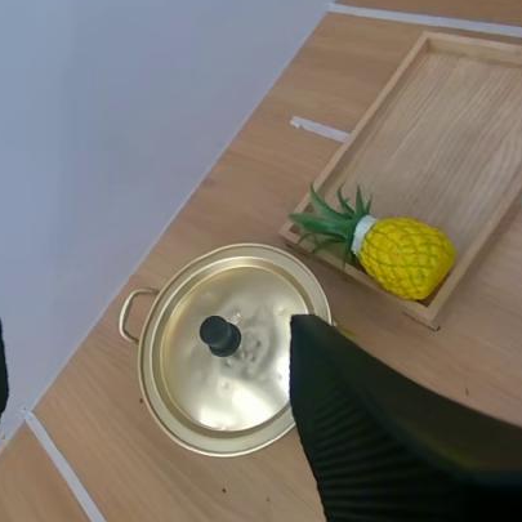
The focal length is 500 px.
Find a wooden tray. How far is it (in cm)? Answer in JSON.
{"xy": [472, 115], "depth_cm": 45.7}
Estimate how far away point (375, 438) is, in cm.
6.9
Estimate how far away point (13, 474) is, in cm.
53.8
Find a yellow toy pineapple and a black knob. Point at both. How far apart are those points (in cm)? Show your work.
Yellow toy pineapple: at (406, 254), depth: about 37.0 cm
Black knob: at (223, 338), depth: about 37.7 cm
Difference across the image: about 14.9 cm
Depth difference = 37.7 - 37.0 = 0.7 cm
Total distance = sqrt(difference across the image^2 + depth difference^2) = sqrt(14.9^2 + 0.7^2) = 14.9 cm
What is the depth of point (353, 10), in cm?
60.9
